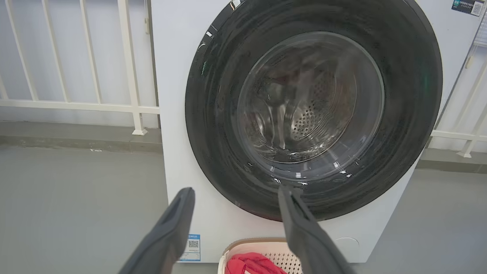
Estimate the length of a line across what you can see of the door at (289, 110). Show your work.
Real size ≈ 45.6 cm
Edge pixels: (185, 110), (438, 110)
Size in pixels = 438 - 185 = 253 px
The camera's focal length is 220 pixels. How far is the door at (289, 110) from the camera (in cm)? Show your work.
Distance from the camera = focal length · real size / size in pixels = 220 · 45.6 / 253 = 39.7 cm
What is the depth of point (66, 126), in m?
1.220
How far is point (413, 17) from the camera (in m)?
0.318
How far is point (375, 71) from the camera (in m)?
0.385
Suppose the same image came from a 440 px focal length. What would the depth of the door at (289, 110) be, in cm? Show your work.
Distance from the camera = focal length · real size / size in pixels = 440 · 45.6 / 253 = 79.3 cm
